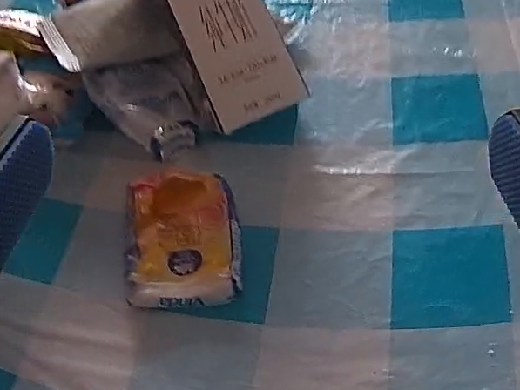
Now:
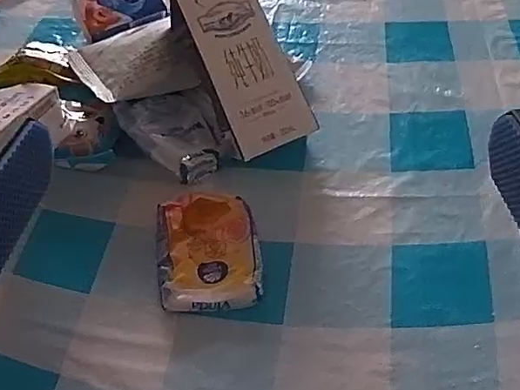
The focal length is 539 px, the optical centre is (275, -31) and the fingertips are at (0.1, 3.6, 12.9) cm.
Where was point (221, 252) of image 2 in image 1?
[195, 240]
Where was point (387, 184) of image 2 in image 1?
[388, 159]
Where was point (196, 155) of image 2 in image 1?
[170, 128]
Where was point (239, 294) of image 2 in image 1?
[213, 289]
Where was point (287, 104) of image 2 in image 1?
[272, 68]
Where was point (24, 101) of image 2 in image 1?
out of view
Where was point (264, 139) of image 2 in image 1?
[246, 108]
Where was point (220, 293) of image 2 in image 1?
[192, 287]
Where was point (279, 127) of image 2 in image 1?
[263, 94]
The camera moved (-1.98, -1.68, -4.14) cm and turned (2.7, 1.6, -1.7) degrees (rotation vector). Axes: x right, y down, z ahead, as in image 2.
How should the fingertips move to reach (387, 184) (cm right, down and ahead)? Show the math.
Match in image 1: (388, 159)
Lens distortion: too large to triangulate
Depth by eye: about 31.8 cm
Right of the camera: about 7.1 cm
Down from the camera: about 13.7 cm
Offset = (right, down, depth) - fingertips = (7.1, 13.7, 31.8) - (0.1, 3.6, 12.9) = (7.0, 10.1, 18.9) cm
If I closed now, would that point be between the fingertips? no
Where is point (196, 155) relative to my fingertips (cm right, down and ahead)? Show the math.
Match in image 1: (170, 128)
Lens distortion: small
Without the rotation = (170, 128) rotated by (-2.7, -1.6, 1.7) degrees = (147, 154)
Disparity in x = 147 - 196 = -49 px
Pixels from centre = 147 - 275 = -128 px
Depth = (focal length * move right - pixels from centre * move ahead) / disparity = (539 * (-1.98) - (-128) * (-4.14)) / (-49) = (-1067.22 - 529.92) / (-49) = -1597.14 / (-49) = 32.6 cm
Right of the camera: about -5.0 cm
Down from the camera: about 11.9 cm
Offset = (right, down, depth) - fingertips = (-5.0, 11.9, 32.6) - (0.1, 3.6, 12.9) = (-5.1, 8.3, 19.7) cm
If I closed now, would that point be between the fingertips? no
